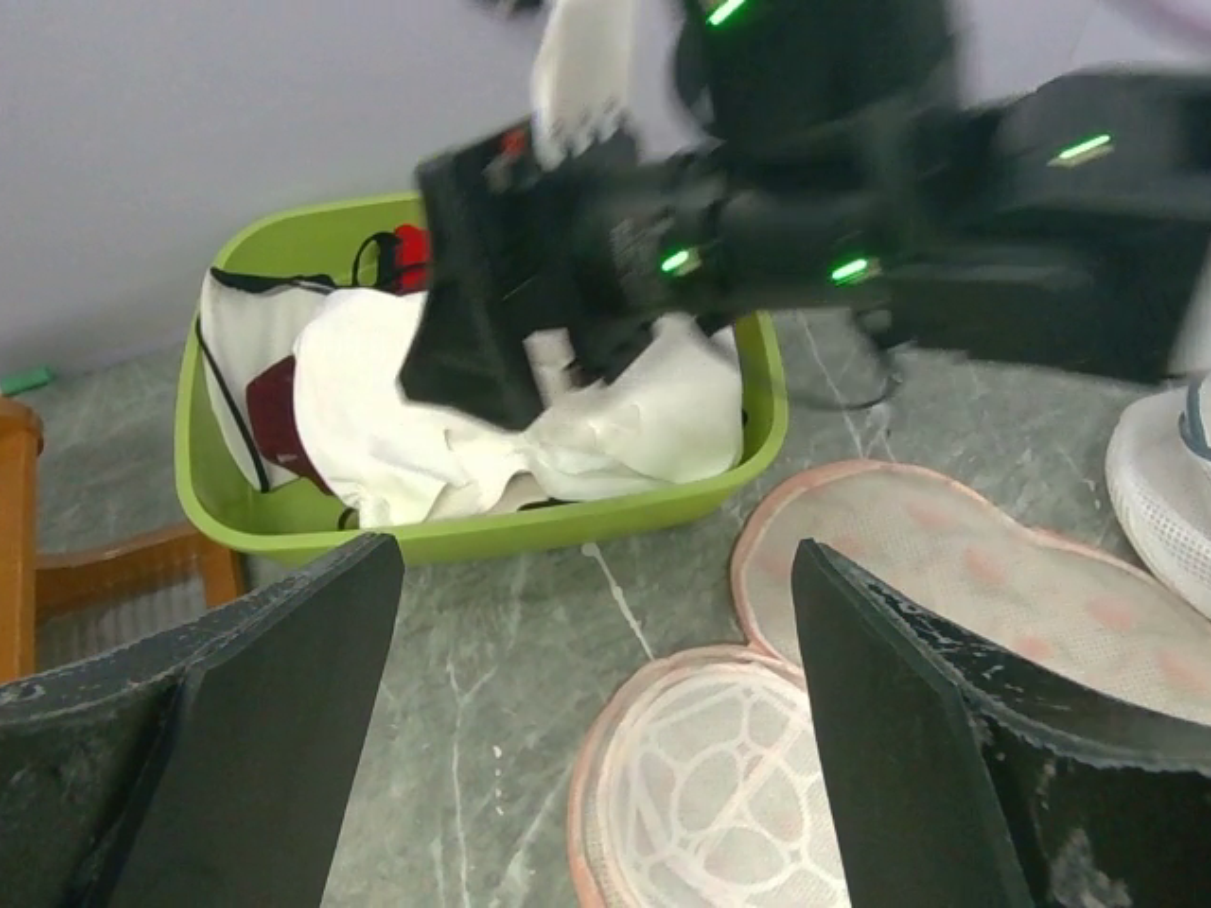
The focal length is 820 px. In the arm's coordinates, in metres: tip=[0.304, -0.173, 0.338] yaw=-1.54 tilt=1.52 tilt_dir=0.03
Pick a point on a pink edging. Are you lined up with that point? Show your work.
Pink edging: at (844, 468)
Where the gripper would land if it went straight down: (608, 861)
Offset right in the picture ~ 0.154 m
Offset up in the picture ~ 0.248 m
Picture right, in the arm's axes = (cos(yaw), sin(yaw)) = (cos(-1.54), sin(-1.54)) = (0.031, -1.000)
Picture up, in the arm's axes = (-sin(yaw), cos(yaw)) = (1.000, 0.031)
Move = offset right * picture right + offset up * picture up = 0.154 * (0.031, -1.000) + 0.248 * (1.000, 0.031) = (0.253, -0.146) m
New position = tip + move = (0.304, -0.173) + (0.253, -0.146) = (0.557, -0.319) m
Length of the move = sqrt(0.253**2 + (-0.146)**2) = 0.292 m
Lined up (within 0.02 m)? 0.292 >= 0.02, so no
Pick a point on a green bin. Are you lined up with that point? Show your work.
Green bin: at (280, 511)
Where the gripper would land if it went straight down: (608, 861)
Offset right in the picture ~ -0.212 m
Offset up in the picture ~ 0.201 m
Picture right, in the arm's axes = (cos(yaw), sin(yaw)) = (cos(-1.54), sin(-1.54)) = (0.031, -1.000)
Picture up, in the arm's axes = (-sin(yaw), cos(yaw)) = (1.000, 0.031)
Move = offset right * picture right + offset up * picture up = -0.212 * (0.031, -1.000) + 0.201 * (1.000, 0.031) = (0.194, 0.218) m
New position = tip + move = (0.304, -0.173) + (0.194, 0.218) = (0.498, 0.045) m
Length of the move = sqrt(0.194**2 + 0.218**2) = 0.292 m
Lined up (within 0.02 m)? 0.292 >= 0.02, so no
